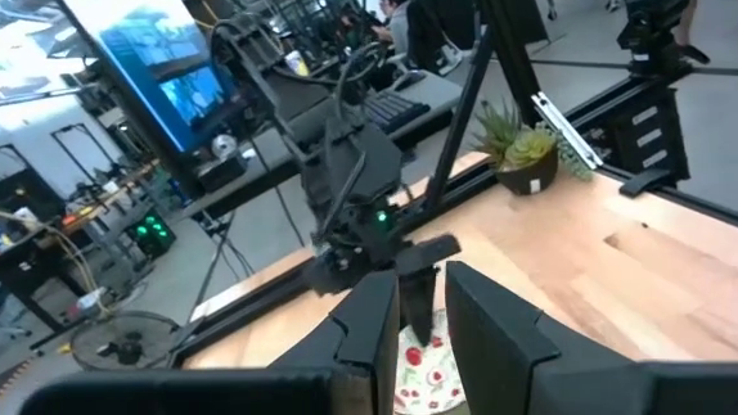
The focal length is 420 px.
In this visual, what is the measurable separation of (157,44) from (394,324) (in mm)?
1241

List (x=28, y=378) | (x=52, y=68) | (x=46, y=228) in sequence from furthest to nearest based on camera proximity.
(x=52, y=68), (x=46, y=228), (x=28, y=378)

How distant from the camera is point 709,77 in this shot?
7.368 feet

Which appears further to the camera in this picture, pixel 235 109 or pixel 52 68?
pixel 52 68

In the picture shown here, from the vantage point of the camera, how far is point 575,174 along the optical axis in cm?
60.0

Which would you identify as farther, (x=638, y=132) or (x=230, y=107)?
(x=230, y=107)

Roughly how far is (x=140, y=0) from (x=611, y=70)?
2876 millimetres

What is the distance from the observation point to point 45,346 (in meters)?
3.717

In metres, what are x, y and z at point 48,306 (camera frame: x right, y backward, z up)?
(-2.848, -3.722, -0.879)

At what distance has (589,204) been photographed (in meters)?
0.533

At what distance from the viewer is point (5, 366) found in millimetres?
3727

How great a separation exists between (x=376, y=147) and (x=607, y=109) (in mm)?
519

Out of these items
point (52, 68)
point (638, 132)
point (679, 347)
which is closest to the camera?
point (679, 347)

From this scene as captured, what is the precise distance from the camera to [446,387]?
1.281 feet

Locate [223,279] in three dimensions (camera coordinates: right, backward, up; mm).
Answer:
(-1118, -3213, -552)

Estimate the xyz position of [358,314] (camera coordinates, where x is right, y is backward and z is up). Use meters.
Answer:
(-0.002, -0.076, -0.019)

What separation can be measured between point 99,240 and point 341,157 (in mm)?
4511

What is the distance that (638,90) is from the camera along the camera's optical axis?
681 millimetres

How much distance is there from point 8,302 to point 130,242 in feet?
3.933

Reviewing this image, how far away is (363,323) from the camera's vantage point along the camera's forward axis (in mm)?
72

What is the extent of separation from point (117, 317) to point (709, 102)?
3.253 meters

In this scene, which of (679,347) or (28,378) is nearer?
(679,347)

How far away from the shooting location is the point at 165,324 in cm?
220.0
